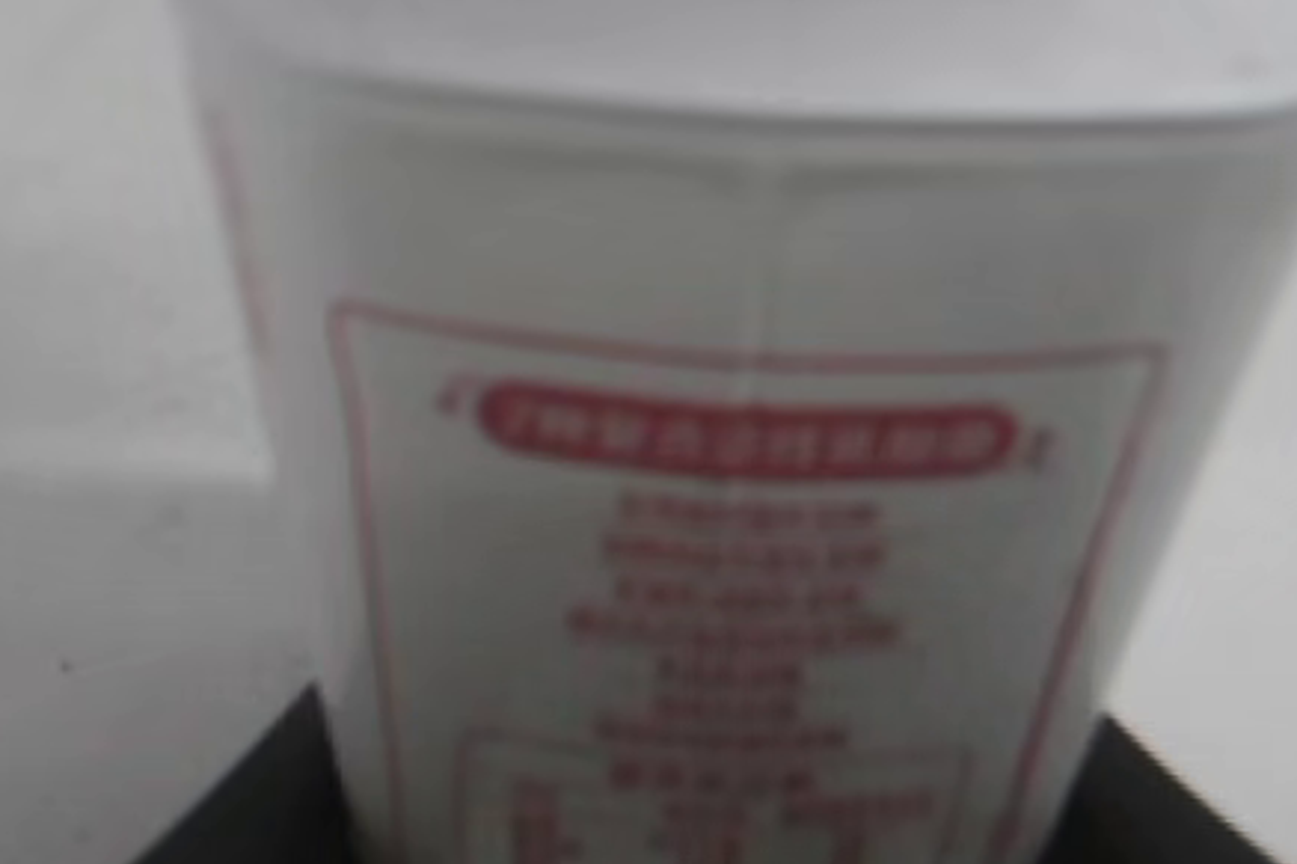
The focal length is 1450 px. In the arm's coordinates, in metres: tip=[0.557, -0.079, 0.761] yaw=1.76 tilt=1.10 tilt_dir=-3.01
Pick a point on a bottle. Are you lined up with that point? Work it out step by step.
Bottle: pixel (746, 292)
Where the gripper would land if lowered vertically: (678, 811)
Gap right in the picture ~ -0.005 m, after correcting for the viewing angle (in raw pixels, the point is right of the landing spot)
Gap up in the picture ~ -0.005 m, after correcting for the viewing angle (in raw pixels, the point is above the landing spot)
Picture right, in the arm's axes = (cos(yaw), sin(yaw)) = (cos(1.76), sin(1.76)) = (-0.188, 0.982)
Picture up, in the arm's axes = (-sin(yaw), cos(yaw)) = (-0.982, -0.188)
Move = gap right * picture right + gap up * picture up = -0.005 * (-0.188, 0.982) + (-0.005) * (-0.982, -0.188) = (0.006, -0.004) m
Goal = tip + move = (0.557, -0.079) + (0.006, -0.004) = (0.563, -0.083) m
Length of the move = sqrt(0.006**2 + (-0.004)**2) = 0.007 m
Lined up (within 0.02 m)? 0.007 < 0.02, so yes
